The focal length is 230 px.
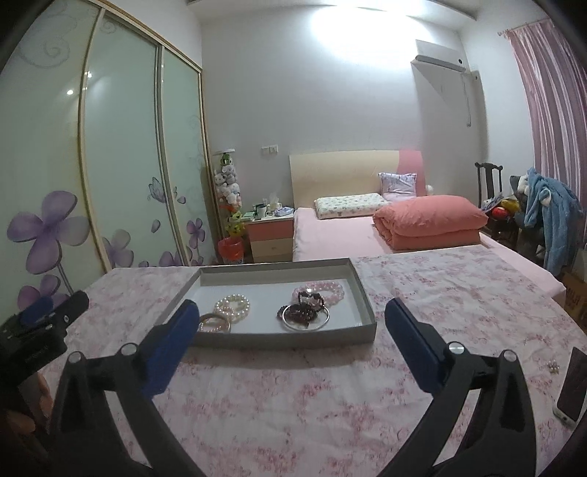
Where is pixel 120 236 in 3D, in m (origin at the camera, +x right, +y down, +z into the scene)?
(-0.985, -0.019, 1.022)

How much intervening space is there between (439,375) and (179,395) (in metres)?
0.279

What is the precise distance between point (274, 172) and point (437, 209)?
1.657 m

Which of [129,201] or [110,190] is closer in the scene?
[110,190]

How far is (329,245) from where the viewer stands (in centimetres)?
141.7

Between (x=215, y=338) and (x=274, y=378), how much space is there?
0.324 feet

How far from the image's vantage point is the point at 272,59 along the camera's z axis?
1891 millimetres

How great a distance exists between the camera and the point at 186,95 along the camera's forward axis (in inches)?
66.67

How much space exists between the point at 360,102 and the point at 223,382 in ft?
8.419

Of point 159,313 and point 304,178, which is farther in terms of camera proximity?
point 304,178

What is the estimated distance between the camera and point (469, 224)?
106.7 centimetres

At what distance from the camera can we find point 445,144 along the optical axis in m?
2.081

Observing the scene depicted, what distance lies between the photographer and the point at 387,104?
2004mm

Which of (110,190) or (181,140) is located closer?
(110,190)

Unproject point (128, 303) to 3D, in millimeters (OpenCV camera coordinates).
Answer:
(-376, 146, 403)

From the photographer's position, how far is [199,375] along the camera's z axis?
236 mm

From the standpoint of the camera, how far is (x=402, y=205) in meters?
1.302
